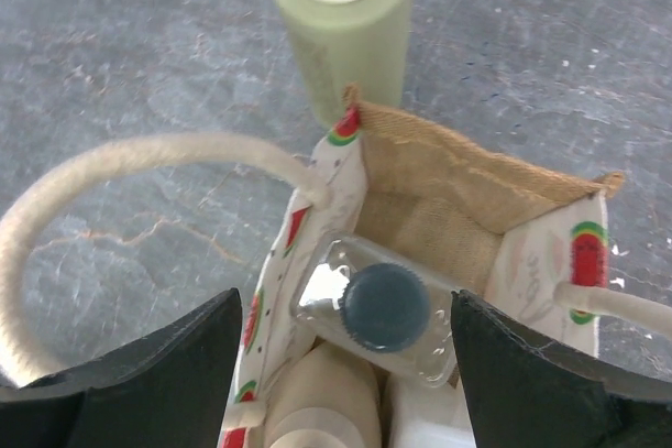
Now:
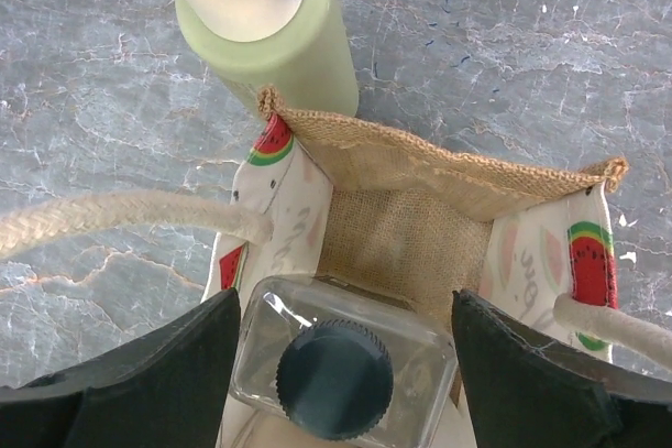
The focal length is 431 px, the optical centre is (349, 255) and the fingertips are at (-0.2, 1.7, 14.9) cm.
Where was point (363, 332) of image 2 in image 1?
[406, 270]
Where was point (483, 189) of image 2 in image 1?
[505, 193]
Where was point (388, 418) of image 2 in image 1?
[418, 348]
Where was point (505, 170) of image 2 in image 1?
[529, 170]
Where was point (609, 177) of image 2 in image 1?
[609, 186]
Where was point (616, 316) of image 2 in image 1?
[607, 293]
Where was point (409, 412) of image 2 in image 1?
[433, 344]
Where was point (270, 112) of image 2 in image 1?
[350, 103]
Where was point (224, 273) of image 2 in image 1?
[293, 228]
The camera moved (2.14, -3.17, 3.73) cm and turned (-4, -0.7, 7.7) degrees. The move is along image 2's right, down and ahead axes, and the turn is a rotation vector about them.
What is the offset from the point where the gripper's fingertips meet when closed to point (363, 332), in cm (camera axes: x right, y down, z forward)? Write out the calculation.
In image 1: (406, 270)
Lens distortion: small
Corrected for the turn = (406, 270) rotated by (4, 0.7, -7.7) degrees = (411, 232)
Shift in y = 232 − 332 = -100 px
Pixels from centre = 232 − 255 = -23 px
Depth = (focal length × move down − pixels from centre × move ahead) ÷ shift = (431 × (-3.17) − (-23) × 3.73) ÷ (-100) = (-1366.27 − (-85.79)) ÷ (-100) = -1280.48 ÷ (-100) = 12.8 cm
Right of the camera = (x − centre x) × depth ÷ focal length = (363 − 349) × 12.8 ÷ 431 = 0.4 cm
Down from the camera = (y − centre y) × depth ÷ focal length = (332 − 255) × 12.8 ÷ 431 = 2.3 cm
From the fingertips = (right, down, depth) − fingertips = (0.4, 2.3, 12.8) − (-0.2, 1.7, 14.9) = (0.6, 0.6, -2.1) cm
Would the fingertips close on that exact spot? maybe
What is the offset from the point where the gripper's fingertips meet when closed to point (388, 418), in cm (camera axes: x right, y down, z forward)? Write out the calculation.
In image 1: (418, 348)
Lens distortion: small
Corrected for the turn = (418, 348) rotated by (4, 0.7, -7.7) degrees = (432, 307)
Shift in y = 307 − 418 = -111 px
Pixels from centre = 307 − 255 = 52 px
Depth = (focal length × move down − pixels from centre × move ahead) ÷ shift = (431 × (-3.17) − 52 × 3.73) ÷ (-111) = (-1366.27 − 193.96) ÷ (-111) = -1560.23 ÷ (-111) = 14.1 cm
Right of the camera = (x − centre x) × depth ÷ focal length = (388 − 349) × 14.1 ÷ 431 = 1.3 cm
Down from the camera = (y − centre y) × depth ÷ focal length = (418 − 255) × 14.1 ÷ 431 = 5.3 cm
From the fingertips = (right, down, depth) − fingertips = (1.3, 5.3, 14.1) − (-0.2, 1.7, 14.9) = (1.5, 3.6, -0.8) cm
Would the fingertips close on that exact spot? maybe
